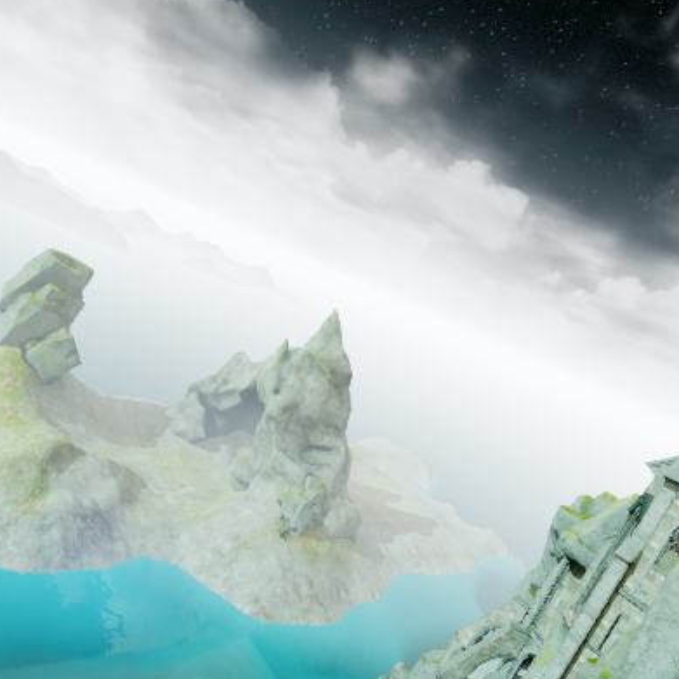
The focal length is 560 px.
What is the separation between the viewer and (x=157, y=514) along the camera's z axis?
6799 centimetres

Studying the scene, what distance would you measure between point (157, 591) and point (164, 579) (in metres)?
2.08

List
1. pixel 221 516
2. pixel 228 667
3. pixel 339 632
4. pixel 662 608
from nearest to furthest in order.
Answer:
pixel 662 608 → pixel 228 667 → pixel 339 632 → pixel 221 516

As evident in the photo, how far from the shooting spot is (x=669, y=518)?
27.6 m

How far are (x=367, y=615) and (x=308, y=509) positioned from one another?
16.5 metres

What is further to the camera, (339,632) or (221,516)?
(221,516)

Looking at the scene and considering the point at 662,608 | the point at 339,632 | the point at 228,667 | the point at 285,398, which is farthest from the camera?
the point at 285,398

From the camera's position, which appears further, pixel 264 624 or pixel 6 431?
pixel 6 431

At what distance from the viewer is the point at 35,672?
155 ft

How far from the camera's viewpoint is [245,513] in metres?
70.9

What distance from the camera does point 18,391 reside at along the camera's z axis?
2802 inches

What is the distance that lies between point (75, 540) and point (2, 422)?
1921 centimetres

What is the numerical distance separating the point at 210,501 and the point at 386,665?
106 ft

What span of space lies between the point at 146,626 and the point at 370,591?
3251 centimetres

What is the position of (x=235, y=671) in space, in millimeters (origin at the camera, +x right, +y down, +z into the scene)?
(-11216, 35757, 55340)

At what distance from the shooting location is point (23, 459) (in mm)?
60847

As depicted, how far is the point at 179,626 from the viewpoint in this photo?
187ft

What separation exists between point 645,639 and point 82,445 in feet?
232

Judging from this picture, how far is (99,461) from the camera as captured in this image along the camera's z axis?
220 ft

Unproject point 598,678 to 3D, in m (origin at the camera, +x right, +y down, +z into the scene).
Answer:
(6.01, 7.92, 12.05)

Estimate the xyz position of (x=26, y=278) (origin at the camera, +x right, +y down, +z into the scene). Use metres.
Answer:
(-43.21, -7.73, 77.99)

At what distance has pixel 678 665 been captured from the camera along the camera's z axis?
1083cm

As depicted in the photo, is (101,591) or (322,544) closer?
(101,591)
